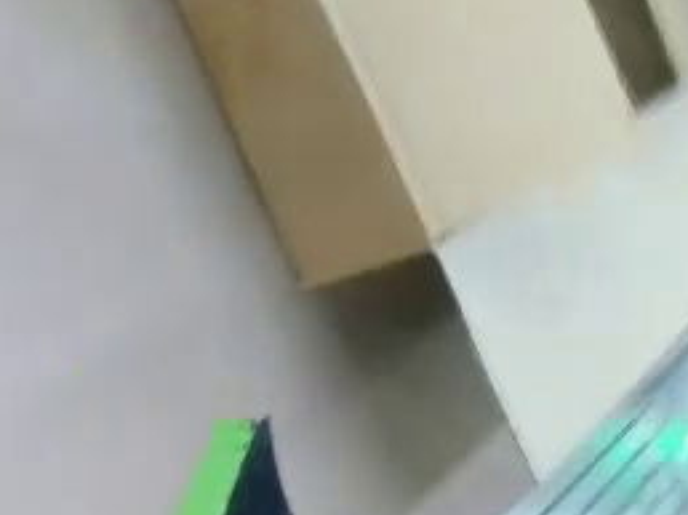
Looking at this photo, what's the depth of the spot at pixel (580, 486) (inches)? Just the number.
34
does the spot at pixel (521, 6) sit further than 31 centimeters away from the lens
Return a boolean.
true
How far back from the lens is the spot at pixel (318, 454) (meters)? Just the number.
0.50
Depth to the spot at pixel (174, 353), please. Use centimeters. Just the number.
46
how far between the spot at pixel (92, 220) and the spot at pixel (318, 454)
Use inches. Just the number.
7
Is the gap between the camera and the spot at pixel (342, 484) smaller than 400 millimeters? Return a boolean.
false
